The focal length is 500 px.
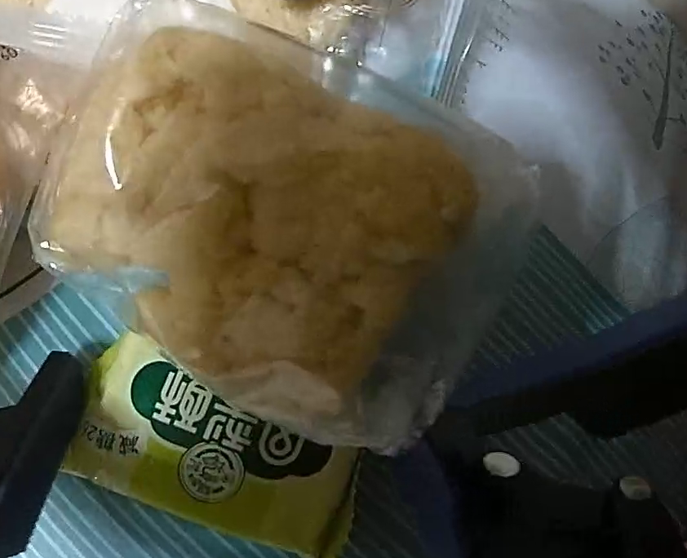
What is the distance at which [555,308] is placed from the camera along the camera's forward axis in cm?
15.2

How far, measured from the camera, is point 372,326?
0.08 meters

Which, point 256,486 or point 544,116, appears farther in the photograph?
point 544,116

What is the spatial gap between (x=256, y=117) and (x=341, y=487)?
0.260ft

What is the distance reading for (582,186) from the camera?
0.17 m

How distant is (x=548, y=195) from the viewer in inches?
6.54

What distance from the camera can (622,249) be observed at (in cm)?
16.7

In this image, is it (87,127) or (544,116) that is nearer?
(87,127)

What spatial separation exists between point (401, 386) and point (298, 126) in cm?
4.5

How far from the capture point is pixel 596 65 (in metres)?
0.20

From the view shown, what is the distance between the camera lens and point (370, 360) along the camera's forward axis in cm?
7.9

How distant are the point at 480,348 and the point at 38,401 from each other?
0.375ft

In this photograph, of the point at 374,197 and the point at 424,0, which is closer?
the point at 374,197

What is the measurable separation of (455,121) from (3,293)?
107mm

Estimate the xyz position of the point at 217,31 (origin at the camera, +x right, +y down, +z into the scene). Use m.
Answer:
(-0.021, -0.044, 0.079)

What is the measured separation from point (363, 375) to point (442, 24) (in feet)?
0.29

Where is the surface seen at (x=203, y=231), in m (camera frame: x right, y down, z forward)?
(-0.021, -0.007, 0.074)

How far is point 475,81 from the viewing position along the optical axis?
0.18m

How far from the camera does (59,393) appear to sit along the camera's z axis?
87 millimetres

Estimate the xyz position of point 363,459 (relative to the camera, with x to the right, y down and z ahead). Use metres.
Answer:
(0.007, 0.046, 0.124)

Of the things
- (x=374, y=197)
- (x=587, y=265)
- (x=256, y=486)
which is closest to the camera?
(x=374, y=197)

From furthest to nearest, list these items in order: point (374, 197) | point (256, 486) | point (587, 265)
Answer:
point (587, 265)
point (256, 486)
point (374, 197)
